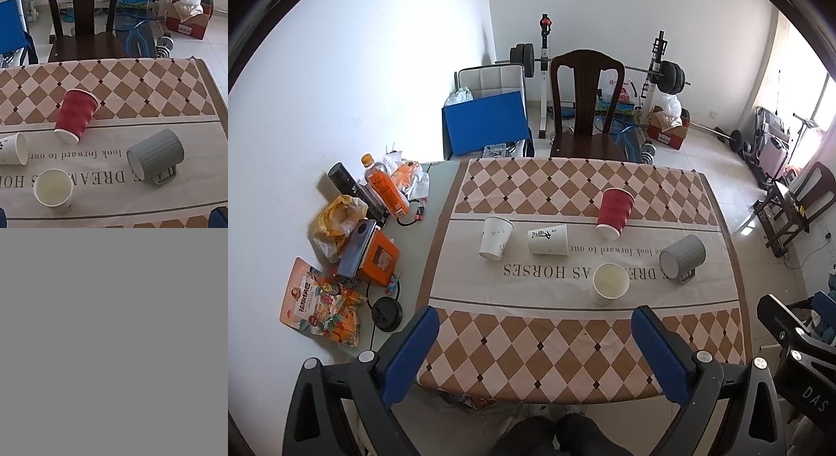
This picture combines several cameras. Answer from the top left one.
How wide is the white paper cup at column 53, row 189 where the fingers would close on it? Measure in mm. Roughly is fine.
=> 78 millimetres
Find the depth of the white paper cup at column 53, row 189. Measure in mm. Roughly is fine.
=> 474 millimetres
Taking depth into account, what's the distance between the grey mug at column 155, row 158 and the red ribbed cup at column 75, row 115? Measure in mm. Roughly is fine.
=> 206 millimetres
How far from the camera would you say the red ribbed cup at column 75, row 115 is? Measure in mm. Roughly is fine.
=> 559 millimetres
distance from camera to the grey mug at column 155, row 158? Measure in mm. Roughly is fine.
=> 495 millimetres
